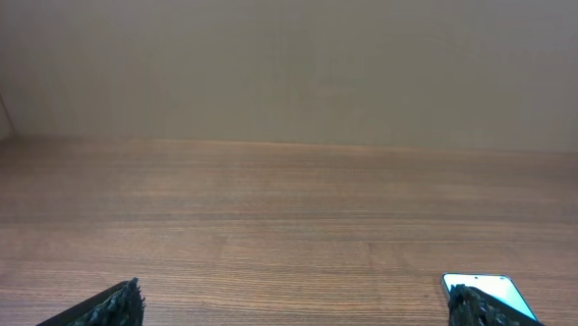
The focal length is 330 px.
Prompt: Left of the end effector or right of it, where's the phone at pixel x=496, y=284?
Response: Right.

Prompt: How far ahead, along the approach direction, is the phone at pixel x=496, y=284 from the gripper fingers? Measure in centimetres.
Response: 17.7 cm.

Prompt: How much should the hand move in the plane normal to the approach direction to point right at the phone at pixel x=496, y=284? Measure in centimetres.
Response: 19.2 cm right; 16.0 cm down.

